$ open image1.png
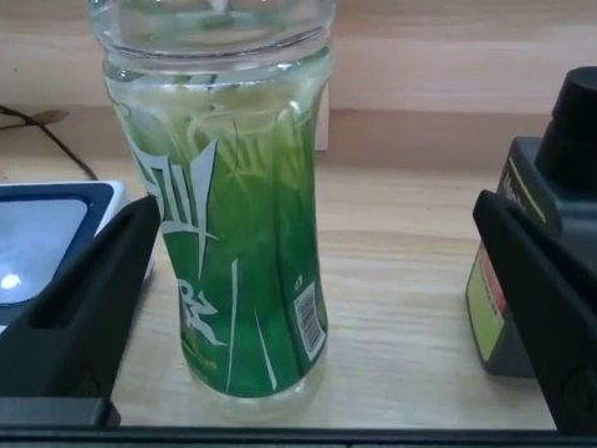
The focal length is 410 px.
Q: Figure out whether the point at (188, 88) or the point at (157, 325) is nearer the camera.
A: point at (188, 88)
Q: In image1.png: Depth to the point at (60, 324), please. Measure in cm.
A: 7.9
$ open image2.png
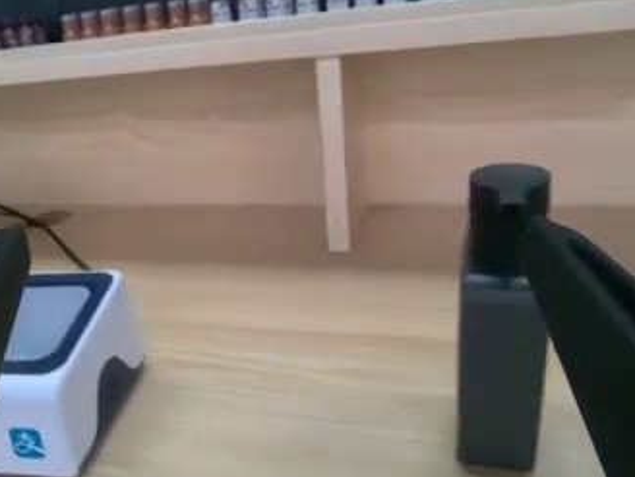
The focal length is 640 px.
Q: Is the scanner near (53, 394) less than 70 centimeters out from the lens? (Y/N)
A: Y
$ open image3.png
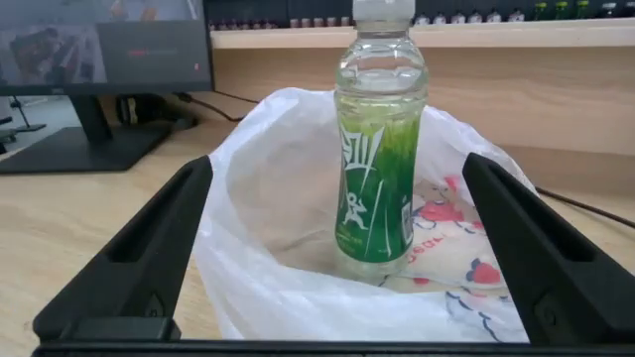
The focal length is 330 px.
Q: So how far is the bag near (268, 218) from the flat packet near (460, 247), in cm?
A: 18.5
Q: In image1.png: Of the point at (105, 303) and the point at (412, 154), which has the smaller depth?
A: point at (105, 303)
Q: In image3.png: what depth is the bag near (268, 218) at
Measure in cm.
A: 28.9
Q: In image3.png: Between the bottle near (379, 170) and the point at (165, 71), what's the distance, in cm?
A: 40.4
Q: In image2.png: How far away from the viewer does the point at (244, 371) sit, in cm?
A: 39.3
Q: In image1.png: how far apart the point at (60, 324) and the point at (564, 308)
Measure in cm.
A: 10.2
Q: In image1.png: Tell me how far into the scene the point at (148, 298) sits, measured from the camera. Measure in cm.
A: 25.1
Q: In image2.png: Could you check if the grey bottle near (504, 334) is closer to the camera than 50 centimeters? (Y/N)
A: Y
